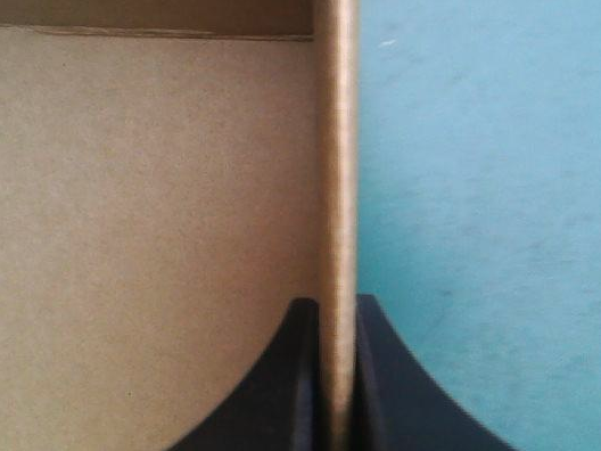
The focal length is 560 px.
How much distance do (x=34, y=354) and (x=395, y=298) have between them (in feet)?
0.407

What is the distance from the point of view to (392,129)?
0.195m

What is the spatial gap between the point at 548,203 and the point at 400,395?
0.450 feet

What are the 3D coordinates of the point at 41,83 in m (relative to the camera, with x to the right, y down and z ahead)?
(-0.086, -0.047, 0.190)

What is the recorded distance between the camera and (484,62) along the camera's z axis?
0.192 metres

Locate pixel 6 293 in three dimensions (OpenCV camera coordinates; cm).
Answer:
(-9.9, 2.2, 19.7)

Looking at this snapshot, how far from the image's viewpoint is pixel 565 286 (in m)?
0.196

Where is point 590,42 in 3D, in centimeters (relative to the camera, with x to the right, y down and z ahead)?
(10.1, -6.4, 19.0)

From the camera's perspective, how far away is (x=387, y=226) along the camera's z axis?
0.198 m

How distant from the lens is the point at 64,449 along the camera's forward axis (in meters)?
0.200

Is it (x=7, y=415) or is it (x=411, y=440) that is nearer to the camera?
(x=411, y=440)

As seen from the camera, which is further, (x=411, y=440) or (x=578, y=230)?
(x=578, y=230)

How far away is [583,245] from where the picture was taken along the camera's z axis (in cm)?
19.5

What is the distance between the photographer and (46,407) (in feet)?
0.653

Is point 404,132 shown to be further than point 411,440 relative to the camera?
Yes

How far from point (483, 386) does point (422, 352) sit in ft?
0.079

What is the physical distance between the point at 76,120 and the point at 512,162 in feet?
0.490

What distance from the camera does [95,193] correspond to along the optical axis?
192mm

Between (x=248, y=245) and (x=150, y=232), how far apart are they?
1.30 inches

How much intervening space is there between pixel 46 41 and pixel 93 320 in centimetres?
9.4

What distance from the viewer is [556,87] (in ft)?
0.628
